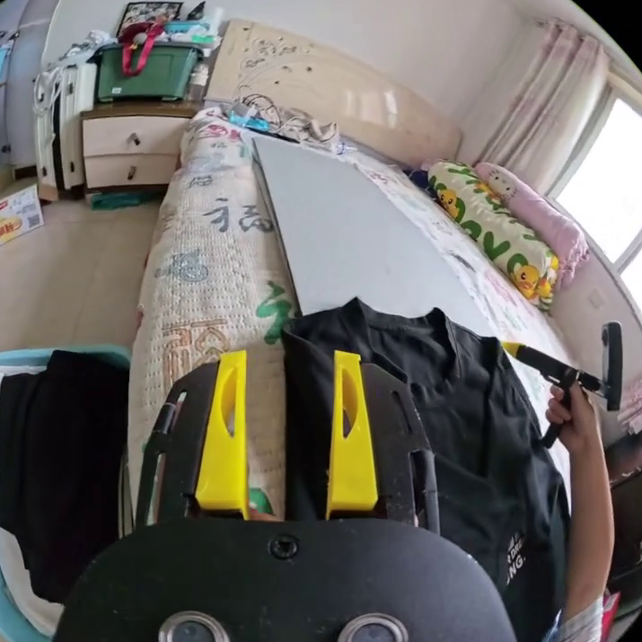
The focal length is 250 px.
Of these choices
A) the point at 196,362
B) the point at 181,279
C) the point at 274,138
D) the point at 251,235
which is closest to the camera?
the point at 196,362

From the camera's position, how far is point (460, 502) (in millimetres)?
221

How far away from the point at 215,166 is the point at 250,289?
506 millimetres

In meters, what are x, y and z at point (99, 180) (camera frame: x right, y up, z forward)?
(-1.233, 0.873, 0.963)

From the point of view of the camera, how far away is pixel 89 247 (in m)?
0.910

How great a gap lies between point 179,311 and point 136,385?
0.351 ft

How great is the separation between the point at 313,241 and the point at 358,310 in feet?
0.640

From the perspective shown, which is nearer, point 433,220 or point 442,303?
point 442,303

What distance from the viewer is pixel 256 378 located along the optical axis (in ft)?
0.843

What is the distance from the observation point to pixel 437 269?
2.156ft

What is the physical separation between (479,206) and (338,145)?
986mm

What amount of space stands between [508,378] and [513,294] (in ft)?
3.038

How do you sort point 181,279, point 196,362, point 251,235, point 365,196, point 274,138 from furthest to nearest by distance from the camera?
1. point 274,138
2. point 365,196
3. point 251,235
4. point 181,279
5. point 196,362

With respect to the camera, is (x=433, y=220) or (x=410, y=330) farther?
(x=433, y=220)

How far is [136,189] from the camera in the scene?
44.51 inches

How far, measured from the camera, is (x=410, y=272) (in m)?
0.556

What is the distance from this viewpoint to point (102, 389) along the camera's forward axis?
12.96 inches

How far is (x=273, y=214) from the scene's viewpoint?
49.6 cm

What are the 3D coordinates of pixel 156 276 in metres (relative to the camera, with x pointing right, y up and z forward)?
(-0.244, 0.074, 0.325)

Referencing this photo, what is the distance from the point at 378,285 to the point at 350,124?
207.7cm

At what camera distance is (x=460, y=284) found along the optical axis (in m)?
0.681

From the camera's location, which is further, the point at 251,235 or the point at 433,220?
the point at 433,220

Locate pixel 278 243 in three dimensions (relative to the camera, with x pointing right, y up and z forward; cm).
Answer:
(-7.3, 13.9, 43.7)
